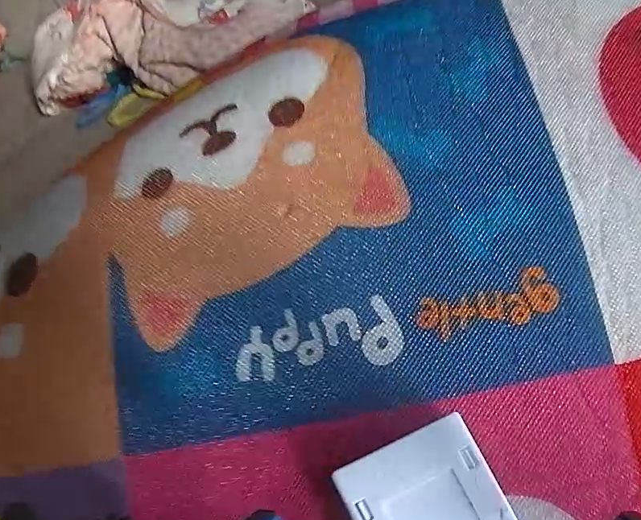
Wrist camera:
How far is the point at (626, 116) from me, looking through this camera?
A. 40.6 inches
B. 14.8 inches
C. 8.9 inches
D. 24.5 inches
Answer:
C
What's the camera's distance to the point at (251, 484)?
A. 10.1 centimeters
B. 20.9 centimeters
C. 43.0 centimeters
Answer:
B
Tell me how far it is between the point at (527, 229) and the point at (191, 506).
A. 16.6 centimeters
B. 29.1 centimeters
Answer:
A
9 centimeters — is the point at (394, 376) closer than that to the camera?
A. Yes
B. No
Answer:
B
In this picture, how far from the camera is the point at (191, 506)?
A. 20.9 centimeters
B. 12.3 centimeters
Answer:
A
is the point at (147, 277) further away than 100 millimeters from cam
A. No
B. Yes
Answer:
B
